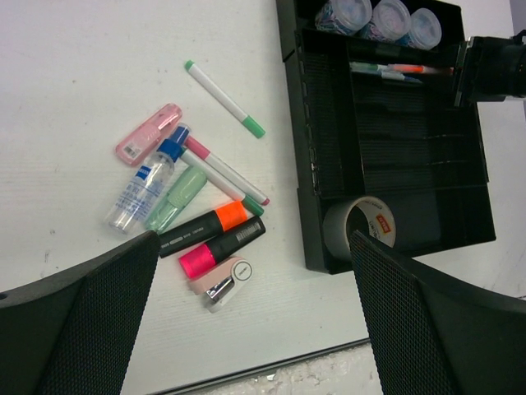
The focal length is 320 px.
[request] Looking at this picture, how long is the blue-capped bottle?
[reply] 5.1in.
[request] Let me know whether the blue-capped bottle exceeds 2.1in in width. Answer yes or no.
[reply] No.
[request] depth from camera for the tape roll
[reply] 15.4in.
[request] What's the camera's distance to the blue-capped bottle?
[reply] 12.4in.
